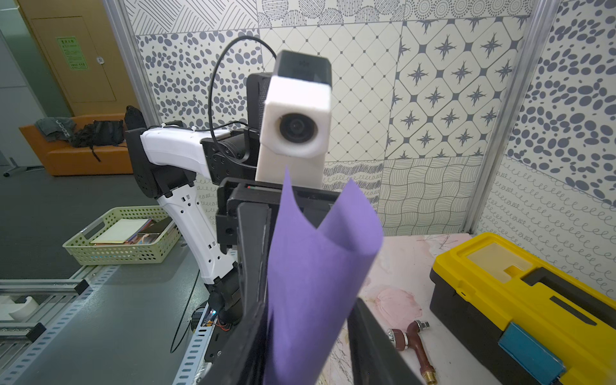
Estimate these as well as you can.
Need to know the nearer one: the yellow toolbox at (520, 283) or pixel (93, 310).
the yellow toolbox at (520, 283)

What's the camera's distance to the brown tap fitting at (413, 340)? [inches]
18.2 in

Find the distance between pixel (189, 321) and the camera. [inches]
21.2 in

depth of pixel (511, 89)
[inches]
23.4 in

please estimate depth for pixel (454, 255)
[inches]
17.5 in

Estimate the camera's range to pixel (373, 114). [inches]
24.8 in

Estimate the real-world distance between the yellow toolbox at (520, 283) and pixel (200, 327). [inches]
26.4 in

